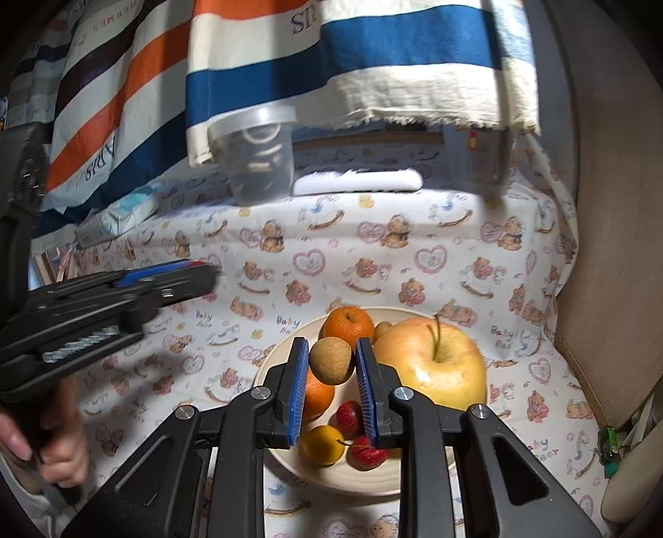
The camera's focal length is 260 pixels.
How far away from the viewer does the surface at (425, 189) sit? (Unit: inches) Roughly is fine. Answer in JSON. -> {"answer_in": 10}
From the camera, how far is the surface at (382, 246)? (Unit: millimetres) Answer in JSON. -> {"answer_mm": 260}
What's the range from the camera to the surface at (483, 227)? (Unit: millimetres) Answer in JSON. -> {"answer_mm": 230}
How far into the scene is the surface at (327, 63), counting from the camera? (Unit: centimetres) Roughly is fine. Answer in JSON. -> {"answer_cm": 18}
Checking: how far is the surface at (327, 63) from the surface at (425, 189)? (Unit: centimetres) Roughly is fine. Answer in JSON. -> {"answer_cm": 17}
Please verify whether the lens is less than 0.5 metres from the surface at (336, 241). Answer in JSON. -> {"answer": true}
